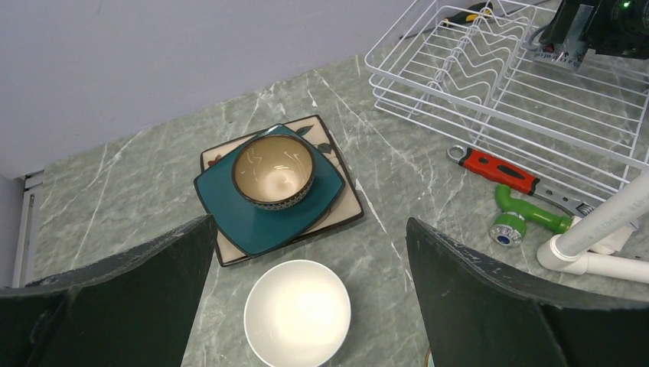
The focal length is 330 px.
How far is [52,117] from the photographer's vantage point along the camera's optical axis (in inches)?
21.39

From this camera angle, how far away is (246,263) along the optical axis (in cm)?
46.1

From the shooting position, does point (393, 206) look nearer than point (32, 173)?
Yes

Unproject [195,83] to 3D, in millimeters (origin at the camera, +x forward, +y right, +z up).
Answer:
(590, -230, 183)

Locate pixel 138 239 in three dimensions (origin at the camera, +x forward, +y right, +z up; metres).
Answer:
(0.499, -0.282, -0.082)

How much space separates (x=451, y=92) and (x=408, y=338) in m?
0.419

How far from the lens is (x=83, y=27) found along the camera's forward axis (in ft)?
1.519

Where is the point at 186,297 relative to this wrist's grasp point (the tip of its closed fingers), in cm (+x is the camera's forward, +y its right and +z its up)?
(-3.1, -4.3, -2.3)

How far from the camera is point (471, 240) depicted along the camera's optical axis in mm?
446

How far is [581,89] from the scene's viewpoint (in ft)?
1.836

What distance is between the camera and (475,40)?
2.146 ft

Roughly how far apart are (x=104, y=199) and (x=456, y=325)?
1.988 feet

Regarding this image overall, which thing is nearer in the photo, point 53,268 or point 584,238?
point 584,238

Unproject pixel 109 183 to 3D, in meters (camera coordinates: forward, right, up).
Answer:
(0.562, -0.368, 0.003)

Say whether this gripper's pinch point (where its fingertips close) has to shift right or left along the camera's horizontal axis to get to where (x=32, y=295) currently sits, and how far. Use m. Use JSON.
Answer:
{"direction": "left", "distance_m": 0.047}

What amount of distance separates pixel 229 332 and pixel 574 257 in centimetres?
42.1

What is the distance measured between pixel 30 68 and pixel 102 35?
0.115 metres

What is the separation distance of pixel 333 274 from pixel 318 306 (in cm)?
5.3

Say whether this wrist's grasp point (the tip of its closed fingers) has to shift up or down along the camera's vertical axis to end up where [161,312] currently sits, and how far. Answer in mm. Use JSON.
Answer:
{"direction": "down", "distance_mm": 22}

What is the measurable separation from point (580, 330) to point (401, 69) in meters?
0.641

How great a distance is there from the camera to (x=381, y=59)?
2.137 feet

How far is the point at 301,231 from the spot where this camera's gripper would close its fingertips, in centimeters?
30.2

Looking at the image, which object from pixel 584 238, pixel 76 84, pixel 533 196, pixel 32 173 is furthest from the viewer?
pixel 32 173

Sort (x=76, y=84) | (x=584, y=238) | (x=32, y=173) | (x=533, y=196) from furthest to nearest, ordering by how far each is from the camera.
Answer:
(x=32, y=173) → (x=76, y=84) → (x=533, y=196) → (x=584, y=238)

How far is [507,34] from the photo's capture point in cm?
65.4

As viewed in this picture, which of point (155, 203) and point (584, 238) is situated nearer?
point (584, 238)

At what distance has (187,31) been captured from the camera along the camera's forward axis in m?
0.518
